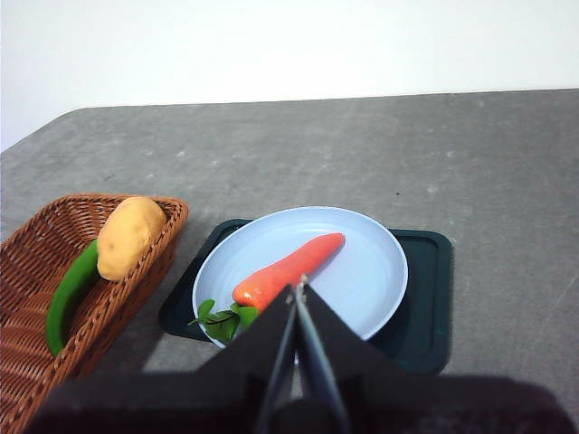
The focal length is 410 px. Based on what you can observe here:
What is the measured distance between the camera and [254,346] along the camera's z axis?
88mm

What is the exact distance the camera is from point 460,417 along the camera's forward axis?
5.2cm

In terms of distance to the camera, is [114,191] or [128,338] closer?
[128,338]

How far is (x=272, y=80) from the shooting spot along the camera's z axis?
0.782 m

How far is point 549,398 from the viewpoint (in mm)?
55

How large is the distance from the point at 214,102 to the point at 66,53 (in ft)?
1.151

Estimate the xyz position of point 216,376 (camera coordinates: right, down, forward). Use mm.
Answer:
(-11, 23, 58)

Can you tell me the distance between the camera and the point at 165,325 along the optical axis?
391 millimetres

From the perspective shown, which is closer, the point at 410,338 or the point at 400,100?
the point at 410,338

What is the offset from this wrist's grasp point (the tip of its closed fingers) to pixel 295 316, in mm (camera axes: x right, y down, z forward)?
(-1, -3, -14)

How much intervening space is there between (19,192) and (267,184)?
43.5 cm

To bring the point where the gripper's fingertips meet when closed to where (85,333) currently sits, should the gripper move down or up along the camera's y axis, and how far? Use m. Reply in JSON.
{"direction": "down", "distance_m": 0.063}

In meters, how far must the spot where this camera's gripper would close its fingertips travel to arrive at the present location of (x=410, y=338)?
0.241

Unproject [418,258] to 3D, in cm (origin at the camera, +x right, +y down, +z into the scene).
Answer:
(12.1, 4.2, 40.4)

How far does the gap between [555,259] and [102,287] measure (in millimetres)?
450

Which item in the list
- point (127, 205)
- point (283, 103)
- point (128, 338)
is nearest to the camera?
point (128, 338)

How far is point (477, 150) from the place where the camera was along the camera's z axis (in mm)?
542

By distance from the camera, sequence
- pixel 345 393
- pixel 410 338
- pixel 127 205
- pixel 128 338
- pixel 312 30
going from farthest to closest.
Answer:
pixel 312 30, pixel 127 205, pixel 128 338, pixel 410 338, pixel 345 393

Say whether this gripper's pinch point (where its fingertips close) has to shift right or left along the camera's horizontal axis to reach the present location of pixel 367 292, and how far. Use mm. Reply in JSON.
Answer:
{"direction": "right", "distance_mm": 64}

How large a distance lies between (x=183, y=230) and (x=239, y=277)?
0.455 feet

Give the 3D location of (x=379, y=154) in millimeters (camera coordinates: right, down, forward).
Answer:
(118, -88, 579)

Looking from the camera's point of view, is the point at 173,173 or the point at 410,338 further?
the point at 173,173

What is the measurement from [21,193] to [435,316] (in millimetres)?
672

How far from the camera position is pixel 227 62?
2.588 ft

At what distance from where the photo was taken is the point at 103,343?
0.364 meters

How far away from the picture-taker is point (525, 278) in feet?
1.207

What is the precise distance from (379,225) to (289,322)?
1.049ft
